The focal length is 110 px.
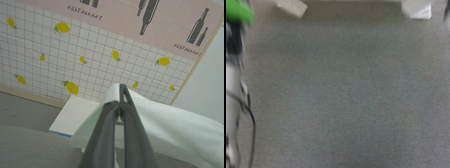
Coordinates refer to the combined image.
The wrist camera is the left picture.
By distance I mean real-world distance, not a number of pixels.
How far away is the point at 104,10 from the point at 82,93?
515 millimetres

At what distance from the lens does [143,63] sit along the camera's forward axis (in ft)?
2.22

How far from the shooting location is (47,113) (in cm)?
78.1

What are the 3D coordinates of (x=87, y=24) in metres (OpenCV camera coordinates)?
(-0.130, -0.311, 0.591)

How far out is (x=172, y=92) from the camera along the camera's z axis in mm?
755

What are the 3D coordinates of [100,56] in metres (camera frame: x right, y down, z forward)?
(-0.065, -0.162, 0.667)

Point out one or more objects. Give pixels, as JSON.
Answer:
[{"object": "shirt", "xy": [175, 126]}]

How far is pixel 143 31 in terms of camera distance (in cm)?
59.8

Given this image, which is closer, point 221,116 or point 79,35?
point 79,35

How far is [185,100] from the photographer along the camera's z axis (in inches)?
39.59

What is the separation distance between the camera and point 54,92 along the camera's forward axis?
0.80 m

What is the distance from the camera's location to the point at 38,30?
2.003 ft

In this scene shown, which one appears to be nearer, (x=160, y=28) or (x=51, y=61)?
(x=160, y=28)

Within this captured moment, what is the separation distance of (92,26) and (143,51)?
0.31 metres

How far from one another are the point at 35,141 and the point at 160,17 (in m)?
0.71

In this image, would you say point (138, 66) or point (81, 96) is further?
point (81, 96)

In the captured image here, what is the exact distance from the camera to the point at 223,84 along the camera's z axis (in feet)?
3.03

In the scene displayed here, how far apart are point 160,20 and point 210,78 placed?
0.71m
